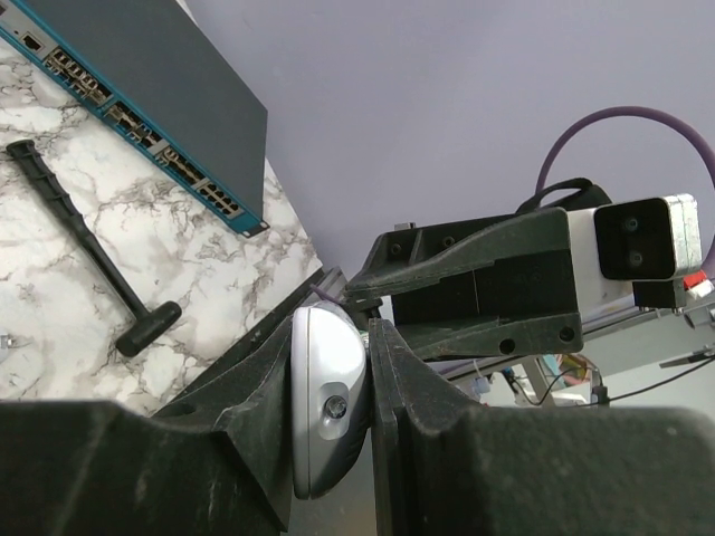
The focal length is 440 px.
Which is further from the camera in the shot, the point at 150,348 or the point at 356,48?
the point at 356,48

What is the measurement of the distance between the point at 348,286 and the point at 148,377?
12.01 inches

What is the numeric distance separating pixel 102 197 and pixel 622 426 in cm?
49.8

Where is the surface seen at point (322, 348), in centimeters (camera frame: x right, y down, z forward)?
(-0.9, 1.7, 10.0)

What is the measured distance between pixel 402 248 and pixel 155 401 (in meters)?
0.291

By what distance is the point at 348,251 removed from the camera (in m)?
0.884

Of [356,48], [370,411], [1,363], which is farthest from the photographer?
[356,48]

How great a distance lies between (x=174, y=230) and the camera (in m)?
0.515

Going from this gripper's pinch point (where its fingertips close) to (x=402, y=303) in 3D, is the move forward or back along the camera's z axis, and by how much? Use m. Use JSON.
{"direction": "forward", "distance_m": 0.108}

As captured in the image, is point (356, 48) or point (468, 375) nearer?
point (356, 48)

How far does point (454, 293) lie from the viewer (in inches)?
9.78

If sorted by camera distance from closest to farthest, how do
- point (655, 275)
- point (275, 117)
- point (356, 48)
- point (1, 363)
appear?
1. point (655, 275)
2. point (1, 363)
3. point (356, 48)
4. point (275, 117)

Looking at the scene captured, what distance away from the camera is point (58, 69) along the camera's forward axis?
1.401 feet

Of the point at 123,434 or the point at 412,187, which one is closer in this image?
the point at 123,434

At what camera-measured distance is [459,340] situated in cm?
20.6

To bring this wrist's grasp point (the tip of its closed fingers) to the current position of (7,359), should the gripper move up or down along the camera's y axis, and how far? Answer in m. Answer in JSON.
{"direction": "down", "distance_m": 0.042}

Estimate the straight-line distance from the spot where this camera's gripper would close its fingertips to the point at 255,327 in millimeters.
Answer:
459

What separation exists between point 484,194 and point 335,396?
0.752 meters

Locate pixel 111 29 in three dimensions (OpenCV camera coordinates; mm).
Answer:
(-277, -271, 480)

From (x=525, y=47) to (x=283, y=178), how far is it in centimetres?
48.6

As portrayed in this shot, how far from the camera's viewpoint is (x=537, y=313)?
23.3 cm

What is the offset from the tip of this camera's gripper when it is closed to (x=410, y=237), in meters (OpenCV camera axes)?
(0.035, -0.039, 0.100)

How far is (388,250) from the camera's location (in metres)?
0.252

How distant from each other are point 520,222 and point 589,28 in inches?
25.47

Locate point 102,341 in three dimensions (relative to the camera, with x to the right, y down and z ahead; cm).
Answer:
(-22.4, 5.9, 37.5)

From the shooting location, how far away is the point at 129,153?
49.5 centimetres

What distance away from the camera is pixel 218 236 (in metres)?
0.588
